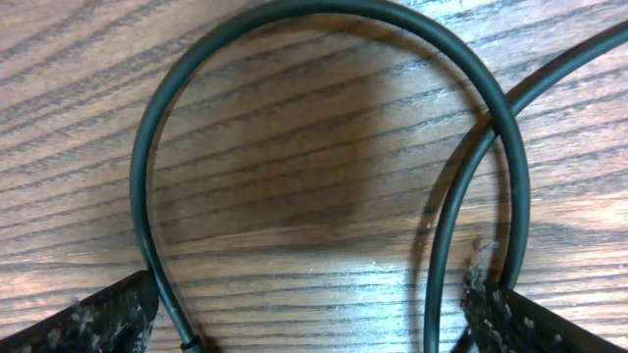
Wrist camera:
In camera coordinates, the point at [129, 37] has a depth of 0.081 m.
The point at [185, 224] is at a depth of 0.097 m.
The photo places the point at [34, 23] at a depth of 0.082 m.
